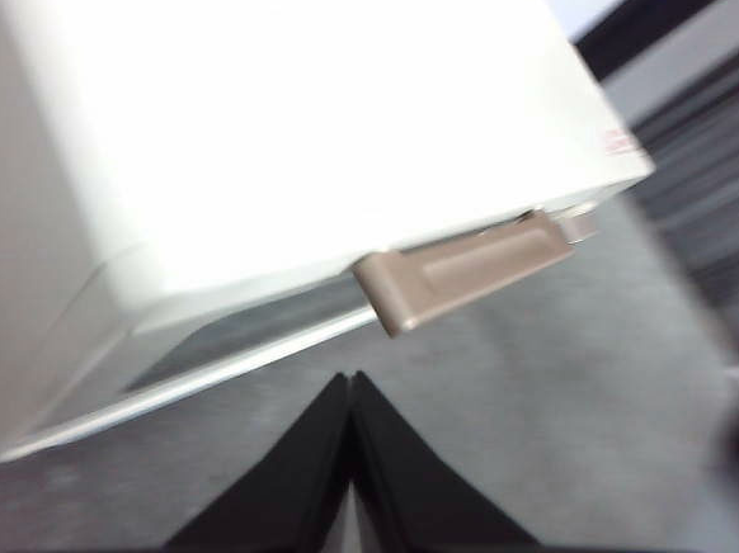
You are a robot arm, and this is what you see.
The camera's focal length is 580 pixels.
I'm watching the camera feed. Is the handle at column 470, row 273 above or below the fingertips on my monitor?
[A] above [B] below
[A] above

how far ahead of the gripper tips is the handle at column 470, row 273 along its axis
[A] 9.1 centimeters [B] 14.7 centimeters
[A] 9.1 centimeters

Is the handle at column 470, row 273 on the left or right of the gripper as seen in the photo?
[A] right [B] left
[A] right

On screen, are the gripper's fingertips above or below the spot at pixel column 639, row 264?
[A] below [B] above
[A] below

